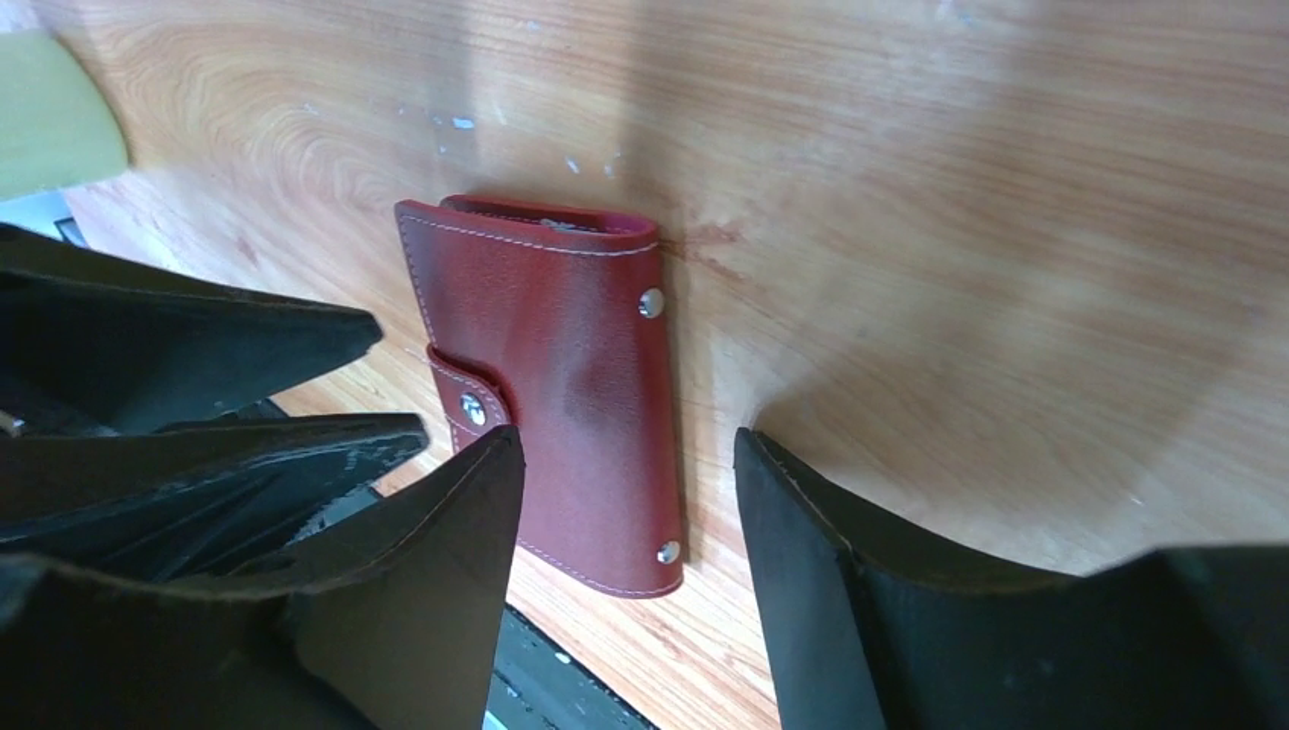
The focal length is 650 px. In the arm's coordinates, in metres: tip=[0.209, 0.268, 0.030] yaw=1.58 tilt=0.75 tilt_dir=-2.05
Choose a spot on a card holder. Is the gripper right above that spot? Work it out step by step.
Card holder: pixel (534, 274)
Going straight down, the gripper lands at: (629, 427)
Error right in the picture: about -0.022 m
Error up in the picture: about 0.034 m
Picture right, in the arm's axes = (cos(yaw), sin(yaw)) = (cos(1.58), sin(1.58)) = (-0.009, 1.000)
Picture up, in the arm's axes = (-sin(yaw), cos(yaw)) = (-1.000, -0.009)
Move = error right * picture right + error up * picture up = -0.022 * (-0.009, 1.000) + 0.034 * (-1.000, -0.009) = (-0.034, -0.022) m
Target = tip + move = (0.209, 0.268) + (-0.034, -0.022) = (0.175, 0.246) m
Length of the move = sqrt((-0.034)^2 + (-0.022)^2) = 0.040 m
Lined up (within 0.02 m)? 0.040 >= 0.02, so no
